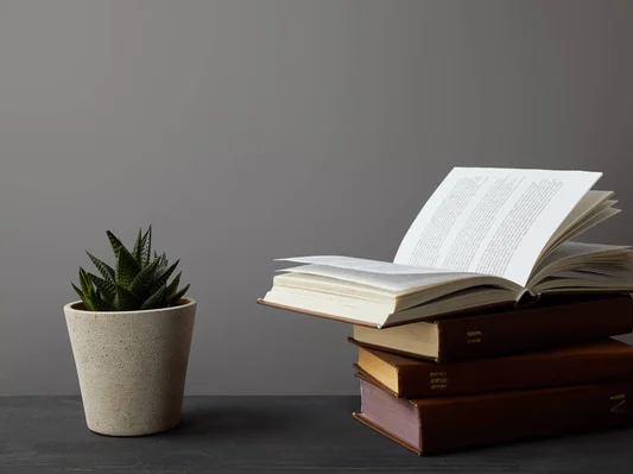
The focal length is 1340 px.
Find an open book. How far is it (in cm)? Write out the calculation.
Position in the image: (473, 253)
Edges: (263, 303), (619, 210)
Size in pixels = √((619 − 263)² + (303 − 210)²) = 368 px
Real size ≈ 35.7 cm
Distance from the camera = focal length × real size ÷ size in pixels = 1340 × 35.7 ÷ 368 = 130.0 cm
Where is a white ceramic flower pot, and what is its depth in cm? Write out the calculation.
Position in the image: (132, 366)
Edges: (128, 435), (134, 311)
Size in pixels = √((134 − 128)² + (435 − 311)²) = 124 px
Real size ≈ 11.8 cm
Distance from the camera = focal length × real size ÷ size in pixels = 1340 × 11.8 ÷ 124 = 127.5 cm
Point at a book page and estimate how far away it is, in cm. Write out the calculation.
Position in the image: (492, 220)
Edges: (394, 258), (599, 177)
Size in pixels = √((599 − 394)² + (258 − 177)²) = 220 px
Real size ≈ 21.8 cm
Distance from the camera = focal length × real size ÷ size in pixels = 1340 × 21.8 ÷ 220 = 132.8 cm
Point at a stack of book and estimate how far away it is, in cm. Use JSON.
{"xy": [487, 315], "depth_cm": 125.0}
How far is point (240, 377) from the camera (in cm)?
176.4
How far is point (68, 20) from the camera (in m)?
1.707
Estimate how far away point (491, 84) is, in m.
1.717
